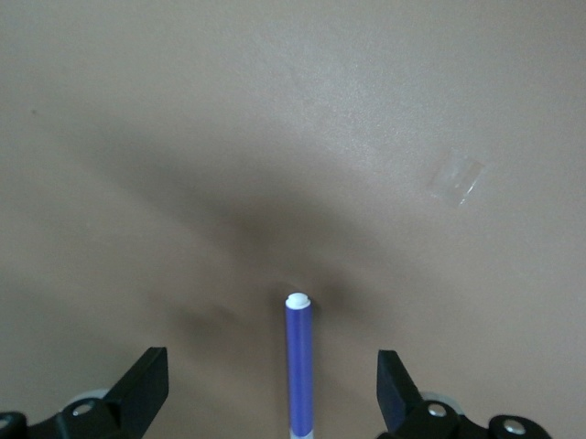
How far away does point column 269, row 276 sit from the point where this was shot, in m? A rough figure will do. 0.22m or so.
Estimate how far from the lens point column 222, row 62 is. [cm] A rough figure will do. 20cm from the camera.
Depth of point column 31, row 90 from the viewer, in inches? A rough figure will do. Looks like 8in.
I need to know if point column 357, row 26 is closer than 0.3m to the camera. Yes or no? Yes.
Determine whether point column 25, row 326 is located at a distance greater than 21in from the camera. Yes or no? No.
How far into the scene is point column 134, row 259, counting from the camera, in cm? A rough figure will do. The camera is 23cm from point column 134, row 259.
